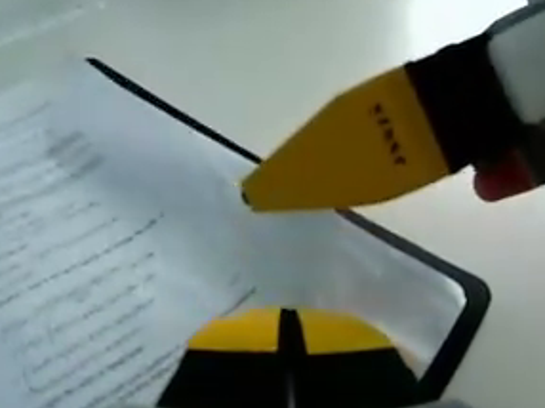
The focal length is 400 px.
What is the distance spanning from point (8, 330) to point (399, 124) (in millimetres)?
137

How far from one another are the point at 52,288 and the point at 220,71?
19.3 cm

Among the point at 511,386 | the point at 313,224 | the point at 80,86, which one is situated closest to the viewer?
the point at 511,386

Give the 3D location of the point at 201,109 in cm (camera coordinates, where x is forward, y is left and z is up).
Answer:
(23.3, 4.3, 5.6)

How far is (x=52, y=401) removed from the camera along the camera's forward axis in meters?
0.099

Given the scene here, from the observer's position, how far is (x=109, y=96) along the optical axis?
9.20 inches

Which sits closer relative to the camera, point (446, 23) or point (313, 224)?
point (313, 224)

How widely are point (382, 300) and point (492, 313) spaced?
0.047 meters

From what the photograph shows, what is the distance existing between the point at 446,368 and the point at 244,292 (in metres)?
0.073

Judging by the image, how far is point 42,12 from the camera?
396 mm

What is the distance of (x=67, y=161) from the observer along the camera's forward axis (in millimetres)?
183

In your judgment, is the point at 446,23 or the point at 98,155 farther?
the point at 446,23

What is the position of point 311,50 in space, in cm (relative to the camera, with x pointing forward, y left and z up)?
(29.9, -3.1, 12.0)

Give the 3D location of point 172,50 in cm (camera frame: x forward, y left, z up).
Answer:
(29.7, 8.2, 12.0)

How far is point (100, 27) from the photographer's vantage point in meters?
0.345

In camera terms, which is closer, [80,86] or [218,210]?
[218,210]

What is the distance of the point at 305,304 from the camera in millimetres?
129

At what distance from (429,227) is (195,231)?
98 millimetres

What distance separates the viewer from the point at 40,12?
396mm

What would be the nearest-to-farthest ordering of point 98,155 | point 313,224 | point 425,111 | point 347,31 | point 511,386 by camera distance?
point 425,111 < point 511,386 < point 313,224 < point 98,155 < point 347,31

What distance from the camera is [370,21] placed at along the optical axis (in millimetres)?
353

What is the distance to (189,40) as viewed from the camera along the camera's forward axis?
31.0 cm
